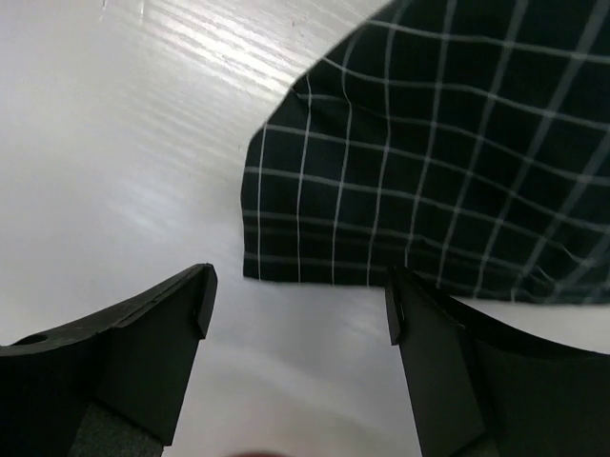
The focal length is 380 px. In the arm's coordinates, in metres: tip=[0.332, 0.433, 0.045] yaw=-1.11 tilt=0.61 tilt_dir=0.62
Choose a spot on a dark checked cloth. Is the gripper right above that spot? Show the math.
Dark checked cloth: at (439, 148)
Spot straight below the gripper: (305, 257)
Gap right in the image ≈ 0.052 m
Gap up in the image ≈ 0.049 m
Image right, in the arm's axes = (cos(yaw), sin(yaw)) = (cos(-1.11), sin(-1.11)) = (0.445, -0.896)
Image up, in the arm's axes = (-sin(yaw), cos(yaw)) = (0.896, 0.445)
Move = gap right × image right + gap up × image up = 0.052 × (0.445, -0.896) + 0.049 × (0.896, 0.445) = (0.067, -0.025) m
Target = tip + move = (0.332, 0.433) + (0.067, -0.025) = (0.399, 0.408) m
Distance to move = √(0.067² + (-0.025)²) = 0.072 m
Lined up (within 0.02 m)? 0.072 ≥ 0.02, so no
